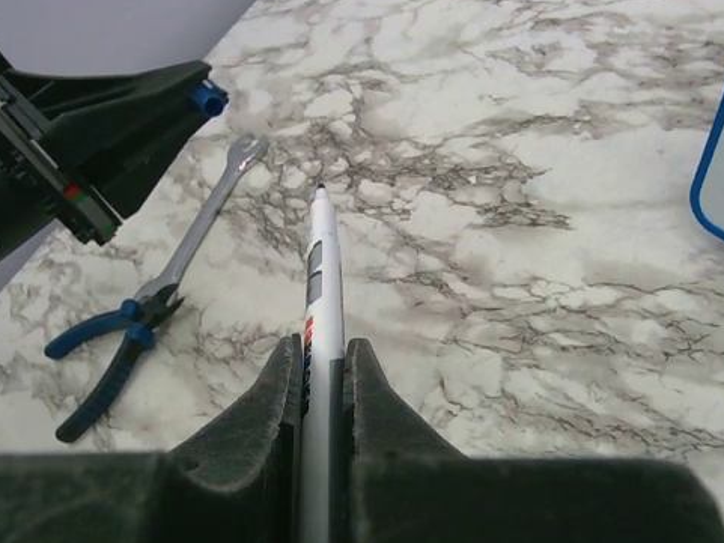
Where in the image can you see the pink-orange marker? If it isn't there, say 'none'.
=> none
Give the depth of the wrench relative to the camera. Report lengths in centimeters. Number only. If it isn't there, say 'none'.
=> 57.1
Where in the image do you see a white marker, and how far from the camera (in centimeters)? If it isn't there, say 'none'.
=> x=321, y=286, 15.9 cm
